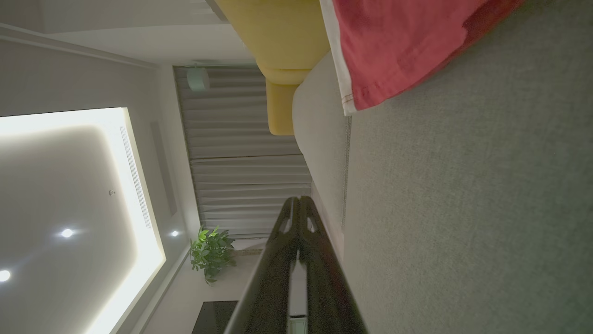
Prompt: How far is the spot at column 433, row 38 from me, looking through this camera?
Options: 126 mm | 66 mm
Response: 126 mm

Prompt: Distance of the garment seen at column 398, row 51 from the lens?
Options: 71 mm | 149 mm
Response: 149 mm

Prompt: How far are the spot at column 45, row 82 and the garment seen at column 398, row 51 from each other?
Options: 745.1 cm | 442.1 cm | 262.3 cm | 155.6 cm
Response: 262.3 cm

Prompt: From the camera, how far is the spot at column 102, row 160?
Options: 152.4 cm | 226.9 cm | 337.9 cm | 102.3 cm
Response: 226.9 cm

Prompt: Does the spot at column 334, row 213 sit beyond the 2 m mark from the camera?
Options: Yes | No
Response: No

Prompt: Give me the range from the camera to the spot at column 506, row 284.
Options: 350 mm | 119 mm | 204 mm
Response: 119 mm

